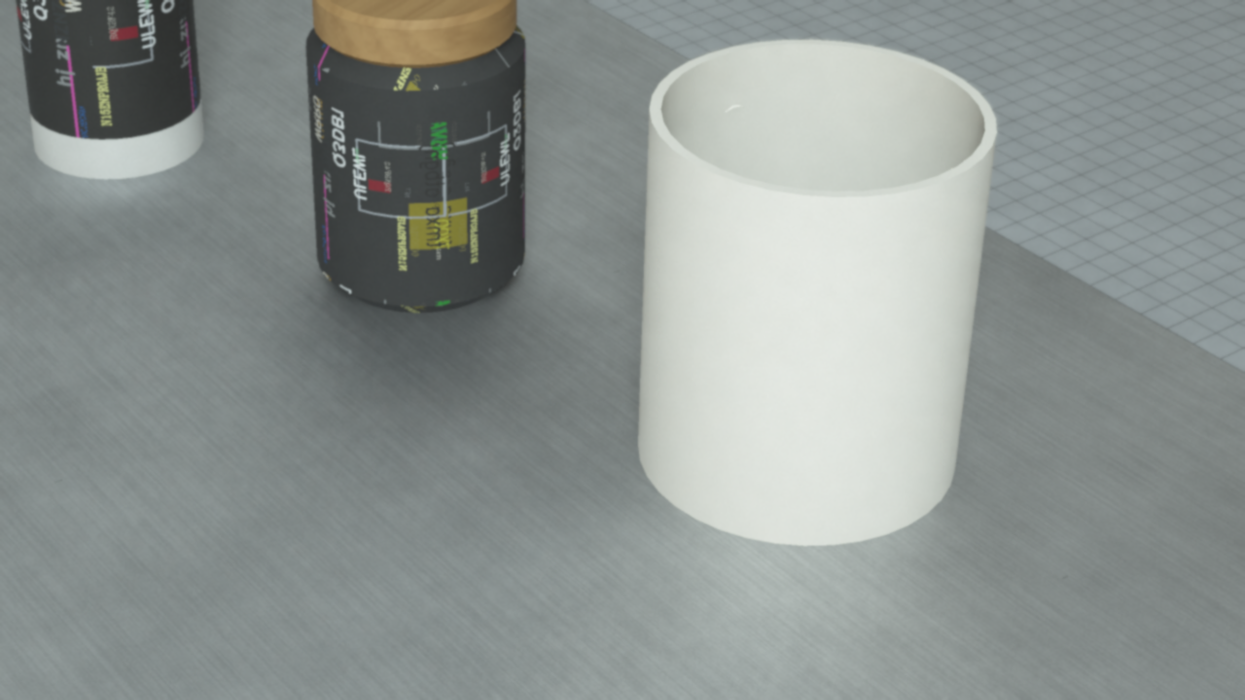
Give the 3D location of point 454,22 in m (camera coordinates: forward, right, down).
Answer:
(0.671, -0.048, -0.094)

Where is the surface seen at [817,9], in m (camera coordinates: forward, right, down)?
(2.462, 0.205, -0.359)

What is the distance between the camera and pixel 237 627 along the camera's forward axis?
1.948 ft

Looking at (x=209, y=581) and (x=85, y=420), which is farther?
(x=85, y=420)

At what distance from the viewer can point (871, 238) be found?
57.8 cm

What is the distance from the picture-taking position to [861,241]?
57.8 cm

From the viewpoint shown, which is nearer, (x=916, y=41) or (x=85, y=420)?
(x=85, y=420)

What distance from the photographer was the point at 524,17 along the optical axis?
908 mm

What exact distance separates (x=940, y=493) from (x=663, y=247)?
0.108 m

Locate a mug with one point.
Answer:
(809, 288)

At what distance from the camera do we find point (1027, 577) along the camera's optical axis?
24.37 inches

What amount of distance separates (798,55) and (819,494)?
123 mm

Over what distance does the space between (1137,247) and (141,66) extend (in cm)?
141.8

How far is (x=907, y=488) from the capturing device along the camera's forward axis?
62.9 cm

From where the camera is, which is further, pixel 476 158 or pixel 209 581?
pixel 476 158

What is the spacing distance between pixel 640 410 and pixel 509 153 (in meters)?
0.099

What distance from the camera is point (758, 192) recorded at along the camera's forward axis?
22.63 inches

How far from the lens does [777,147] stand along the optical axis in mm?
661
